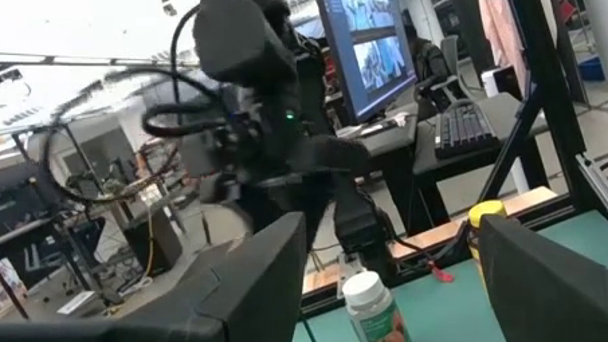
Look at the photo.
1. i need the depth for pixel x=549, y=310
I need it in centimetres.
about 7.1 centimetres
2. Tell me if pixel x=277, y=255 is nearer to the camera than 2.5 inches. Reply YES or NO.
NO
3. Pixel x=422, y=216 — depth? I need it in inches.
about 44.4 inches
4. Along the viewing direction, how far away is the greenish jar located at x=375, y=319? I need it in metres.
about 0.535 metres
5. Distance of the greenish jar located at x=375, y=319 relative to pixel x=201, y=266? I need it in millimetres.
about 3603 millimetres
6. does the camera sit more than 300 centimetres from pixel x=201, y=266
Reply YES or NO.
YES
